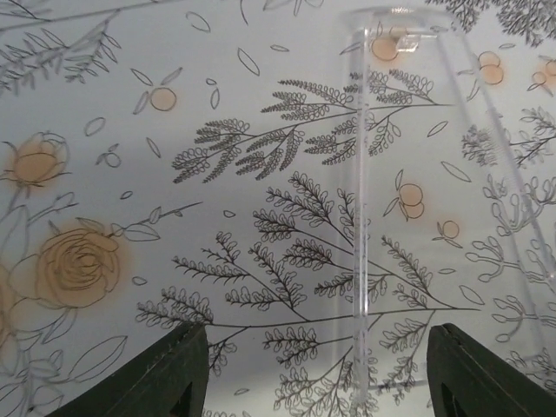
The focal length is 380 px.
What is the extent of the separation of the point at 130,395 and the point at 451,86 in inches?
5.97

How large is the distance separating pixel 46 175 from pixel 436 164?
0.142 m

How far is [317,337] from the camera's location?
0.132 meters

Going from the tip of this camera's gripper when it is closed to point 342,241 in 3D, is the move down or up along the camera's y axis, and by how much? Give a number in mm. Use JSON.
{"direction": "up", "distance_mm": 22}

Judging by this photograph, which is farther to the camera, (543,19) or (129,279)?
(543,19)

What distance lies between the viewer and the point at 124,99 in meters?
0.141

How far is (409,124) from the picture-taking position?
0.145m

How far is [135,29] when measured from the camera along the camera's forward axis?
0.146 meters

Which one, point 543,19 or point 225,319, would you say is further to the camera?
point 543,19

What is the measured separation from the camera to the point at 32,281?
0.131 metres

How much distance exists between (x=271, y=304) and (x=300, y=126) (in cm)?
6.6

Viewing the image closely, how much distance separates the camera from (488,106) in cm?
14.8

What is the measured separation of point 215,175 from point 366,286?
2.68 inches

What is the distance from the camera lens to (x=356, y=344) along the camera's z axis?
0.433 ft

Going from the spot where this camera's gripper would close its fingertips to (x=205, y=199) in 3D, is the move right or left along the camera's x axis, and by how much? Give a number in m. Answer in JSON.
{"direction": "left", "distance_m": 0.036}

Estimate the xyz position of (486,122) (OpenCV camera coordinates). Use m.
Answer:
(0.086, -0.035, 0.147)

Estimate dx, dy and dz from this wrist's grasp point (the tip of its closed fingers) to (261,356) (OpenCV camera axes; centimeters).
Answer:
(-1.6, 1.7, 3.5)

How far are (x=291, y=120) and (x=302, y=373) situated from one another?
9.2 cm

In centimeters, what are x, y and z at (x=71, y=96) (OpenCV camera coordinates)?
(-7.3, -4.0, 14.1)

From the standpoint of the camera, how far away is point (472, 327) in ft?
0.440

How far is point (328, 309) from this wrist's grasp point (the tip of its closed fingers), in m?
0.039

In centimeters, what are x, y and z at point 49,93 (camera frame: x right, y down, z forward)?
(-8.1, -4.1, 14.1)

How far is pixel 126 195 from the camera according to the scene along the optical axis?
0.136 meters

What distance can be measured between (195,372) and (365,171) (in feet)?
0.298
